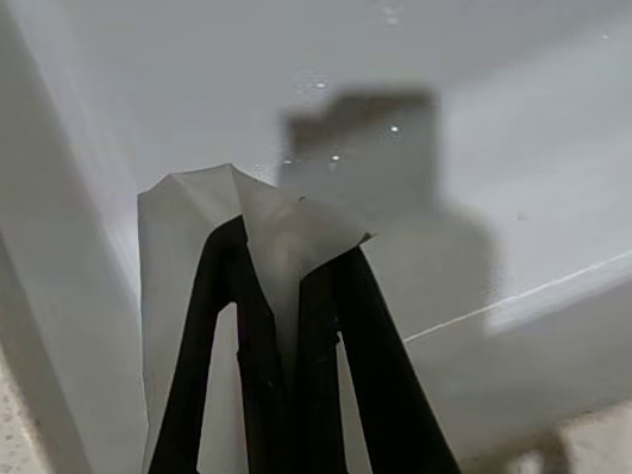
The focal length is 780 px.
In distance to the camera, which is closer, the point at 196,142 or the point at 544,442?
the point at 544,442

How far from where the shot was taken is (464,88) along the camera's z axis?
0.39 metres

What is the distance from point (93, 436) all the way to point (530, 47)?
27.0 cm

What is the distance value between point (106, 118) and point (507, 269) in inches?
8.32

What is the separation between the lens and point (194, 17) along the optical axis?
0.39m

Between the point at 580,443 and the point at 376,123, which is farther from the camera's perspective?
the point at 376,123

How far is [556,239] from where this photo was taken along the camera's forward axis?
386mm

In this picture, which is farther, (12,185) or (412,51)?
(412,51)

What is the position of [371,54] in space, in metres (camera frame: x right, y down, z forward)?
(0.026, -0.089, 0.391)

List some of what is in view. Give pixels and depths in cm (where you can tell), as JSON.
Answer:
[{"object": "pale translucent wrapped packet", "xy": [195, 231]}, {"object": "white sink", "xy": [523, 78], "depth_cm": 39.0}]

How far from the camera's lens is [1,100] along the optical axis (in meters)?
0.32

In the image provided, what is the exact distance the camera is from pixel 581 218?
38.6 centimetres

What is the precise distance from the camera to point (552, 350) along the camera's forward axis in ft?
1.08

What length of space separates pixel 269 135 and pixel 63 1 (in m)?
0.12

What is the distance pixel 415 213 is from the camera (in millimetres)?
391

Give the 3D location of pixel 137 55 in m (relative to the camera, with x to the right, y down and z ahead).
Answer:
(-0.091, -0.092, 0.389)

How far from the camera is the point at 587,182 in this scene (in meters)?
0.39

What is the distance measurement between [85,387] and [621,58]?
11.32 inches
